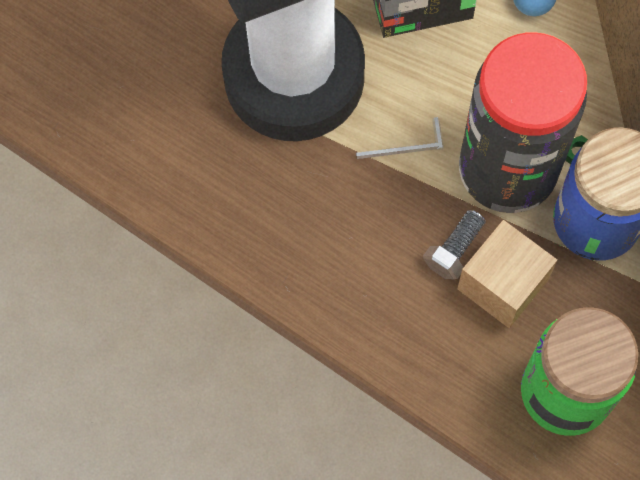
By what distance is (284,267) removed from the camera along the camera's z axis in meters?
1.04

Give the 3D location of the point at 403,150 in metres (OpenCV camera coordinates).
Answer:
(0.060, -0.064, 1.059)

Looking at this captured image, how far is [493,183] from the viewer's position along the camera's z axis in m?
1.00

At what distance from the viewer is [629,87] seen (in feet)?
3.40

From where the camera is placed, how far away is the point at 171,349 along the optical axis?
5.593ft

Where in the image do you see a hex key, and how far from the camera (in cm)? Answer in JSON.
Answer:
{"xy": [408, 148], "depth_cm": 106.0}

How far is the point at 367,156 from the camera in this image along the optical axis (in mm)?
1059

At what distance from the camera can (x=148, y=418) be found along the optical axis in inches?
66.09

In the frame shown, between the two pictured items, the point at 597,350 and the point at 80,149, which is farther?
the point at 80,149

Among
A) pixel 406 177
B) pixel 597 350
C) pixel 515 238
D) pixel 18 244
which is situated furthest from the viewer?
pixel 18 244

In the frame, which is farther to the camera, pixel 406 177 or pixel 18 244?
pixel 18 244

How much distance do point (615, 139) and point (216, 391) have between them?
830 millimetres

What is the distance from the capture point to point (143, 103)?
3.542 feet

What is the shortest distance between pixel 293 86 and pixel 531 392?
0.871 feet

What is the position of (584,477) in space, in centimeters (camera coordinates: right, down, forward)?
(17.6, 15.8, 98.7)

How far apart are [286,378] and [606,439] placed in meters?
0.73

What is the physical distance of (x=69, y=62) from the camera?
1.09m

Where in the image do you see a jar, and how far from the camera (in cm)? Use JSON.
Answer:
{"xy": [601, 196], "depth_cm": 94.2}

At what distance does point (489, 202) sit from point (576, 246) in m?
0.07
